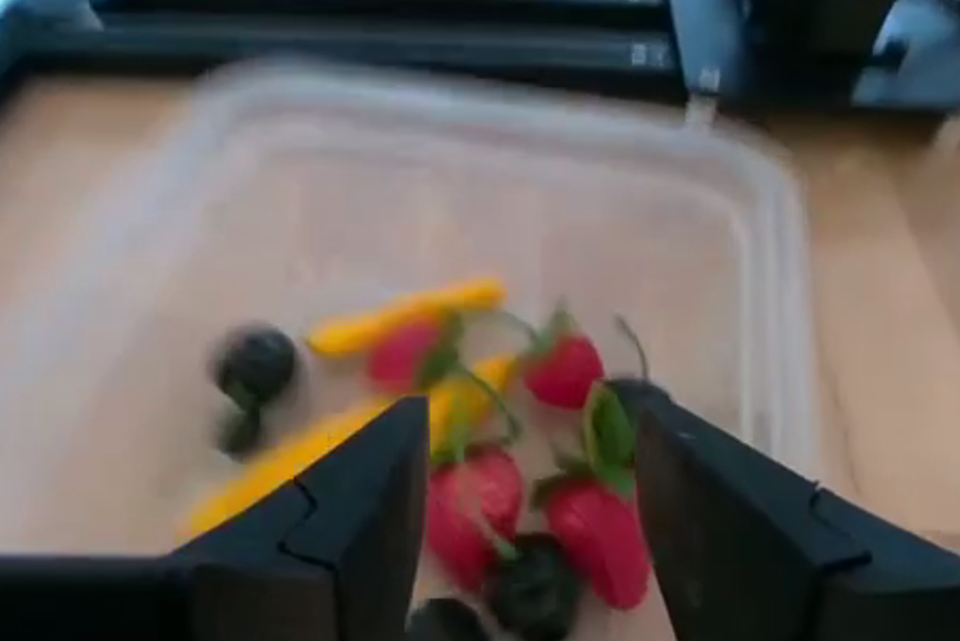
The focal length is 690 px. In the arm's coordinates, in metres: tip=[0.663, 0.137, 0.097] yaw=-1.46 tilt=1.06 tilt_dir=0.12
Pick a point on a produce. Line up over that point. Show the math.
Produce: at (560, 377)
Spot straight below the gripper: (519, 579)
Error right in the image ≈ 0.015 m
Error up in the image ≈ 0.059 m
Image right, in the arm's axes = (cos(yaw), sin(yaw)) = (cos(-1.46), sin(-1.46)) = (0.111, -0.994)
Image up, in the arm's axes = (-sin(yaw), cos(yaw)) = (0.994, 0.111)
Move = error right · image right + error up · image up = 0.015 · (0.111, -0.994) + 0.059 · (0.994, 0.111) = (0.060, -0.008) m
Target = tip + move = (0.663, 0.137) + (0.060, -0.008) = (0.723, 0.129) m
Length of the move = √(0.060² + (-0.008)²) = 0.061 m
Lined up to begin with (within 0.02 m)? 0.061 ≥ 0.02, so no
